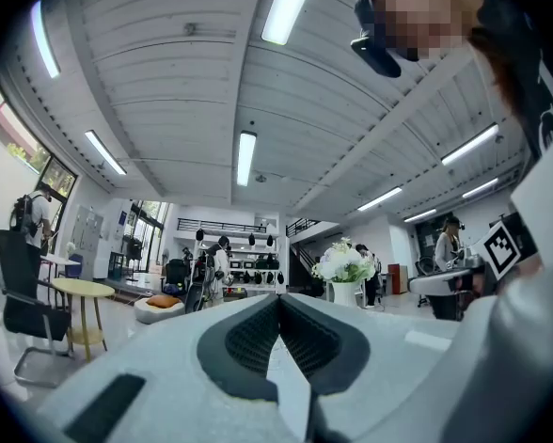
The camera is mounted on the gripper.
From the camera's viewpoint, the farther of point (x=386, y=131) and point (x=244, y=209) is point (x=244, y=209).
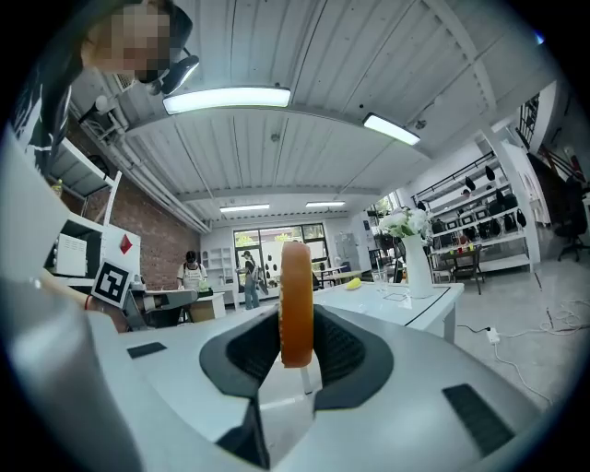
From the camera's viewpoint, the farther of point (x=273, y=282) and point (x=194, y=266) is point (x=273, y=282).
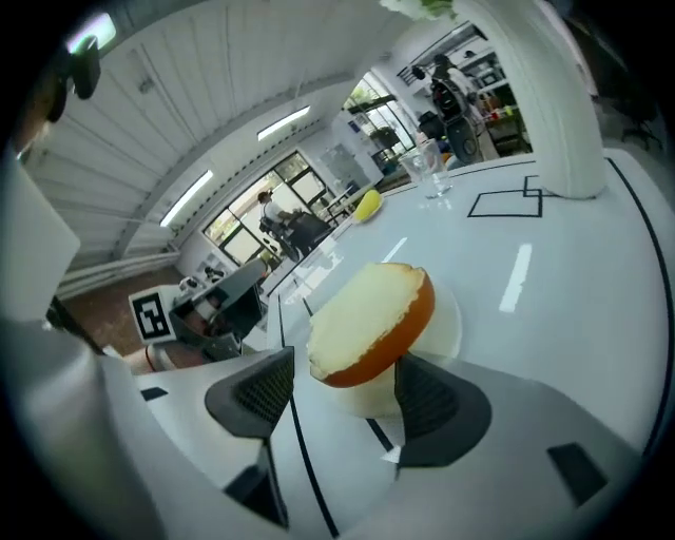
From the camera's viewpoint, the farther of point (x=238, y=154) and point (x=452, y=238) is point (x=238, y=154).
